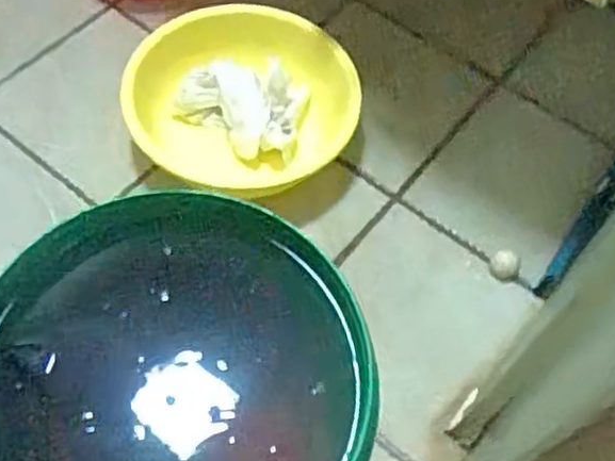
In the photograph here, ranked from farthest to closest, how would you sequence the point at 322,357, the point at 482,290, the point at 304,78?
1. the point at 304,78
2. the point at 482,290
3. the point at 322,357

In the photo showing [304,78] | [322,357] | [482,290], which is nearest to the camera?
[322,357]

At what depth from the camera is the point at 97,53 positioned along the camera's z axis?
107.6 cm

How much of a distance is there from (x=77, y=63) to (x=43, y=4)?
0.878ft

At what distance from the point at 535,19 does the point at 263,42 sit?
0.411 meters

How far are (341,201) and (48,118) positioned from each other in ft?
1.534

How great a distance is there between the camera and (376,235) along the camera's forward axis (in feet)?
3.353

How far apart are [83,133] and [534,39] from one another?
2.302ft

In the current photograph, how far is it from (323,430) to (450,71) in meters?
0.783

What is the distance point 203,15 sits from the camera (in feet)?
3.459

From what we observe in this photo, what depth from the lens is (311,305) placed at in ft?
1.863

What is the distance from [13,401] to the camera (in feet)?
1.817

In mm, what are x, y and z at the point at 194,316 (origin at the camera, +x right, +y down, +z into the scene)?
(-91, 68, 578)

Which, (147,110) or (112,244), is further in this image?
(147,110)

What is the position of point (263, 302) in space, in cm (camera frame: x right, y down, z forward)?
(-3.5, 5.7, 57.6)

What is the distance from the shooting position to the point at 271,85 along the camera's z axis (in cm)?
101.5

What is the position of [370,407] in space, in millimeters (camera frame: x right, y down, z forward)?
(45, 130, 547)

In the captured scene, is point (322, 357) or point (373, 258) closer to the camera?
point (322, 357)

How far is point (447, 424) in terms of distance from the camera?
0.878m

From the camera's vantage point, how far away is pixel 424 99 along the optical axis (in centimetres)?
120.0

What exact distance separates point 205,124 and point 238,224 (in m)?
0.530

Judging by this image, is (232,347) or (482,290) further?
(482,290)

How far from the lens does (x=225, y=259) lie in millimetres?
572
